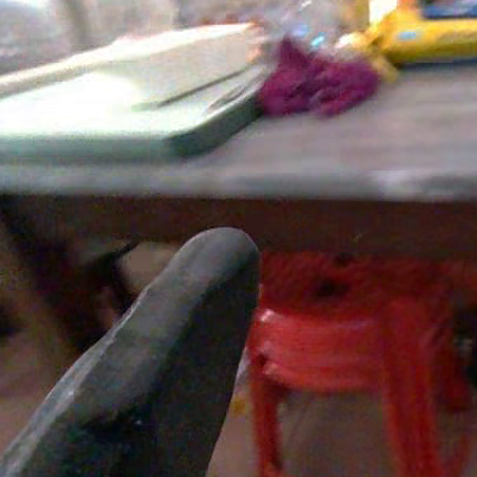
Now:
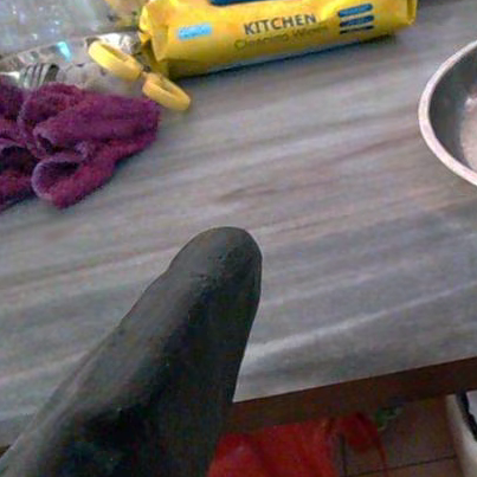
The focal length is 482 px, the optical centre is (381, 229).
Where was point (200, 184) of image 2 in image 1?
[402, 116]
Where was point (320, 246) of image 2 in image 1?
[466, 147]
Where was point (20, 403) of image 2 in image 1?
[314, 181]
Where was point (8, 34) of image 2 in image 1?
[278, 30]
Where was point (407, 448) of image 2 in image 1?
out of view
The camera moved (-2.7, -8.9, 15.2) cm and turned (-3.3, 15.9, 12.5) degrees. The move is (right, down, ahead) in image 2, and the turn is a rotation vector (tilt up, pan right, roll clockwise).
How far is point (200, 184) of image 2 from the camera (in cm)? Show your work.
In image 1: (402, 116)
Lens distortion: small
With the camera's turn undone = (402, 116) rotated by (3.3, -15.9, -12.5) degrees = (237, 95)
Parallax in y = 95 - 184 = -89 px
Pixels from centre = 95 - 229 = -134 px
Depth = (focal length · move down - pixels from centre · move ahead) / parallax = (482 · (-8.9) - (-134) · 15.2) / (-89) = (-4289.8 - (-2036.8)) / (-89) = -2253 / (-89) = 25.3 cm
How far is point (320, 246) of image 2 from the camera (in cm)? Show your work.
In image 1: (466, 147)
Lens distortion: small
With the camera's turn undone = (466, 147) rotated by (3.3, -15.9, -12.5) degrees = (309, 117)
Parallax in y = 117 - 246 = -129 px
Pixels from centre = 117 - 229 = -112 px
Depth = (focal length · move down - pixels from centre · move ahead) / parallax = (482 · (-8.9) - (-112) · 15.2) / (-129) = (-4289.8 - (-1702.4)) / (-129) = -2587.4 / (-129) = 20.1 cm
